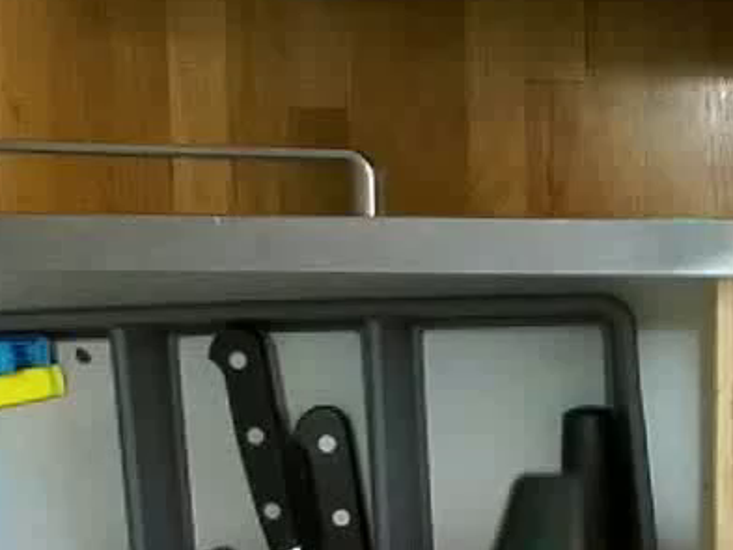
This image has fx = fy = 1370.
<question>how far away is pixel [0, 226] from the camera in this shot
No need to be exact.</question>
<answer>Approximately 49 cm.</answer>
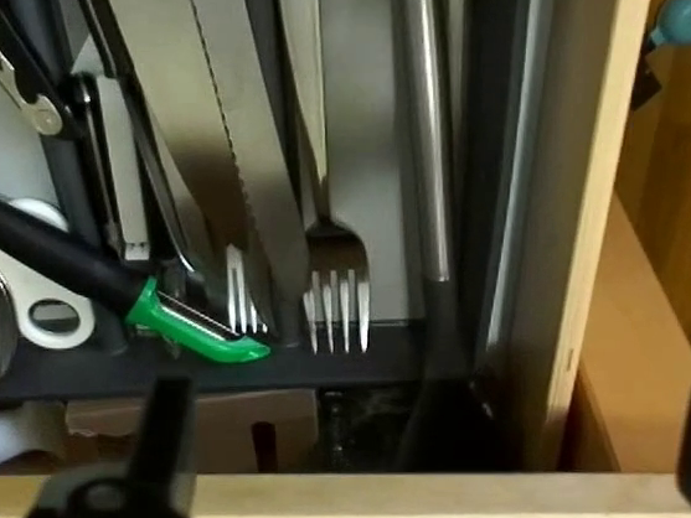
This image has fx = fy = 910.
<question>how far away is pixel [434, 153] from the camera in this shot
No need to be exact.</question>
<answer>Approximately 44 cm.</answer>
